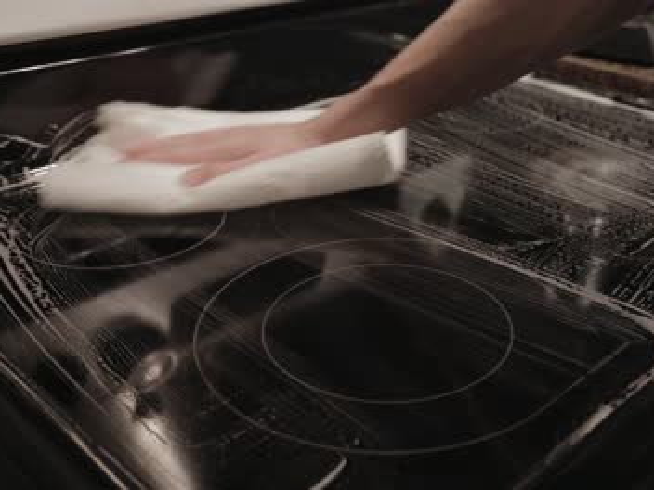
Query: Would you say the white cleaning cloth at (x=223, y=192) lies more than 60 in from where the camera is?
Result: no
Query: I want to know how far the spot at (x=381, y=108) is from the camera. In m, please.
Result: 1.150 m
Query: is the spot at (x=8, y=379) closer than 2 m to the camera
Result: yes
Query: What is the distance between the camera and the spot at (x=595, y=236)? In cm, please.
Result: 105.3 cm
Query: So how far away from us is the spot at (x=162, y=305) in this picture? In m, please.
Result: 0.942 m
